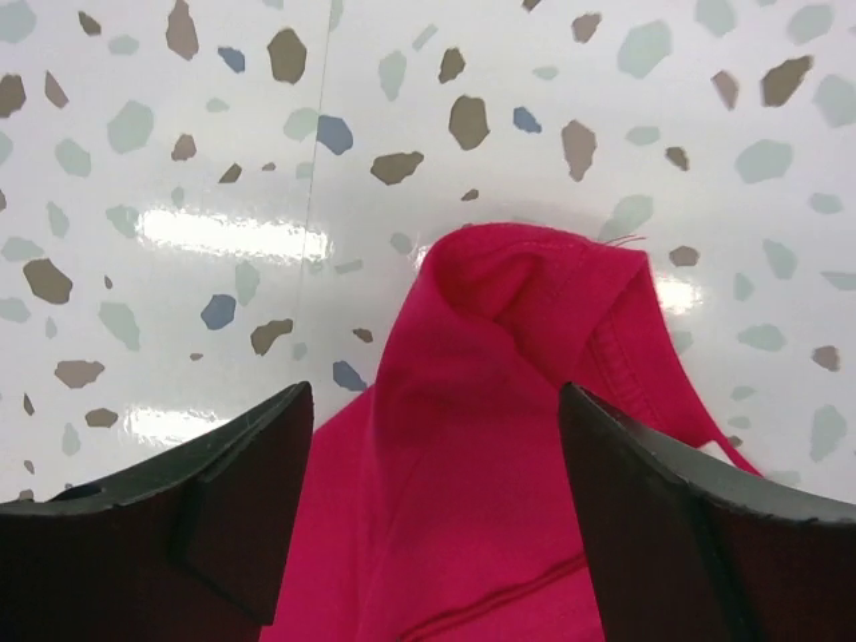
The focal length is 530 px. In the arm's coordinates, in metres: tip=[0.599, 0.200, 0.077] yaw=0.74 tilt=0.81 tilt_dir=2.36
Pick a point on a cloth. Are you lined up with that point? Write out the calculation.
Cloth: at (438, 531)
Spot straight below the gripper: (440, 374)
Offset right in the picture ≈ -0.001 m
Offset up in the picture ≈ -0.062 m
Picture right, in the arm's axes = (cos(yaw), sin(yaw)) = (cos(0.74), sin(0.74)) = (0.738, 0.674)
Picture up, in the arm's axes = (-sin(yaw), cos(yaw)) = (-0.674, 0.738)
Move = offset right × picture right + offset up × picture up = -0.001 × (0.738, 0.674) + (-0.062) × (-0.674, 0.738) = (0.041, -0.046) m
Goal = tip + move = (0.599, 0.200) + (0.041, -0.046) = (0.640, 0.154) m
Distance to move = √(0.041² + (-0.046)²) = 0.062 m
Lined up (within 0.02 m)? 0.062 ≥ 0.02, so no
